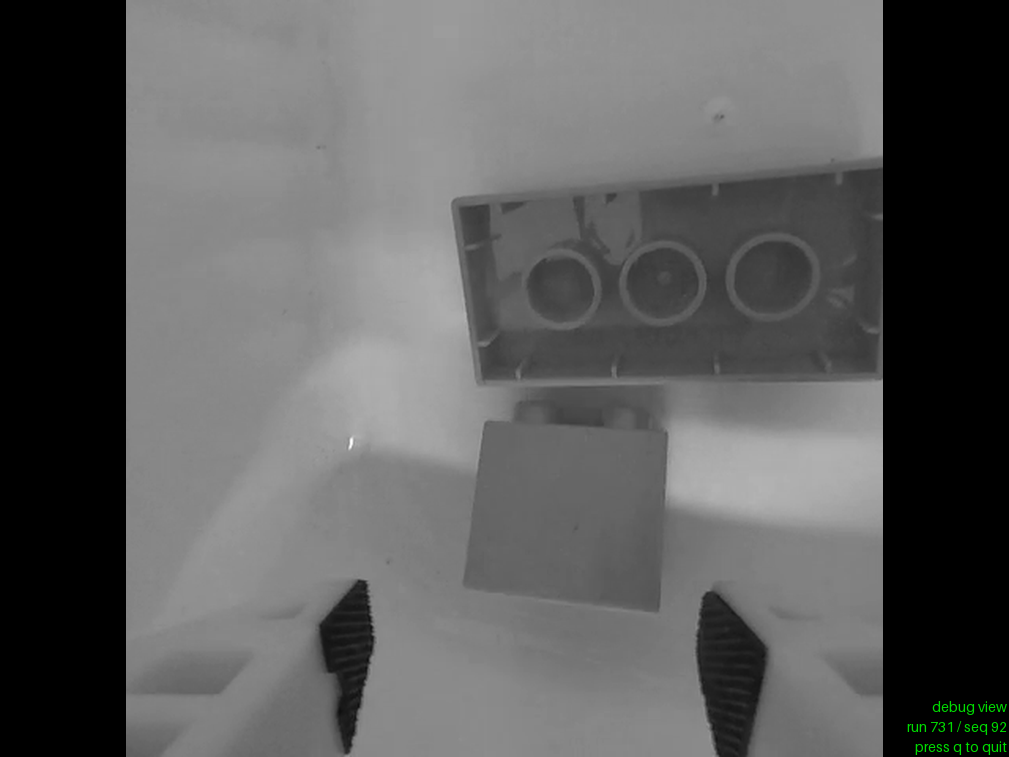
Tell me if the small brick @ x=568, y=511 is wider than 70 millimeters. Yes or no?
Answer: No.
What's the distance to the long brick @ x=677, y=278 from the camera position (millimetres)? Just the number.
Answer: 97
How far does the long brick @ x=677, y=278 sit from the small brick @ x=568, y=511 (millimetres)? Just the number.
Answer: 41
